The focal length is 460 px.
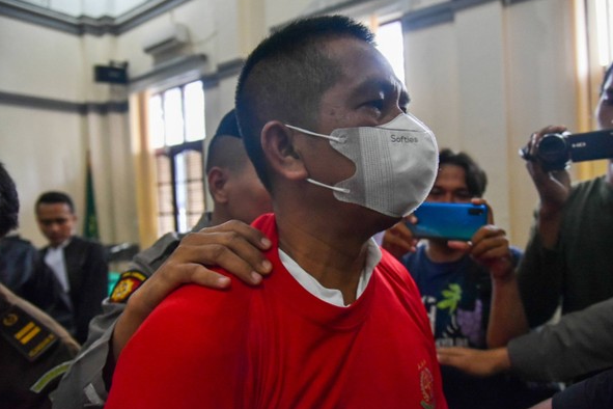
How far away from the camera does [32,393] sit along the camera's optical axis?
1.13 m

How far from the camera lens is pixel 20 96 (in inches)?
245

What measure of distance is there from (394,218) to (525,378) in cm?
67

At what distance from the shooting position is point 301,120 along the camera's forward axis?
0.83 metres

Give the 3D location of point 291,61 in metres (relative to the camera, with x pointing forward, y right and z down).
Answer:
(0.85, -0.03, -0.26)

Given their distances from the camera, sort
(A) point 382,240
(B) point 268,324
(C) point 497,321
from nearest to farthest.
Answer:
(B) point 268,324 → (C) point 497,321 → (A) point 382,240

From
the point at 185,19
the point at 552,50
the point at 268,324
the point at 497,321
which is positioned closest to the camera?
the point at 268,324

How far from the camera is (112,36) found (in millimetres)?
6844

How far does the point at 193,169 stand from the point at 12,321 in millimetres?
5098

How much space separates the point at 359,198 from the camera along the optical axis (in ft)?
2.67

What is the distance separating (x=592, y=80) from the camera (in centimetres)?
297

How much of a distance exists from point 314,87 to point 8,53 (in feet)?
22.4

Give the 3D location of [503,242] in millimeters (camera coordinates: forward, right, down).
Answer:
(1238, 531, 102)

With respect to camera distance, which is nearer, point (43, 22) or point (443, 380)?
point (443, 380)

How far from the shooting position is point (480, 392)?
4.47 ft

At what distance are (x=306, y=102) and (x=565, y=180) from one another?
989 millimetres

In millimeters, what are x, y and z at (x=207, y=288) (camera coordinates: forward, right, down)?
(705, -149, 126)

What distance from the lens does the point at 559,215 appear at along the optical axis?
141 cm

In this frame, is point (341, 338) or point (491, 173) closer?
point (341, 338)

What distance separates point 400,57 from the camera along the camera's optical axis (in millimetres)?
3955

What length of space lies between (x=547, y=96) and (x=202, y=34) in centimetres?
405

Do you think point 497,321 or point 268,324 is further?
point 497,321

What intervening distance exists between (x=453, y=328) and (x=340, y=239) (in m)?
0.81
